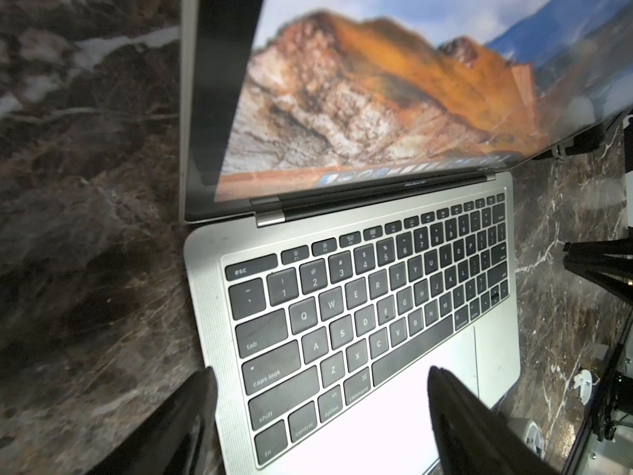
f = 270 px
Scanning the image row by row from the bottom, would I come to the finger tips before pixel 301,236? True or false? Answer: true
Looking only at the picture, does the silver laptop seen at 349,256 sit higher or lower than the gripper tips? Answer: higher
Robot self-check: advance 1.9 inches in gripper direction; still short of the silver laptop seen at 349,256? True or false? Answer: true
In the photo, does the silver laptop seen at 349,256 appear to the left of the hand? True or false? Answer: false
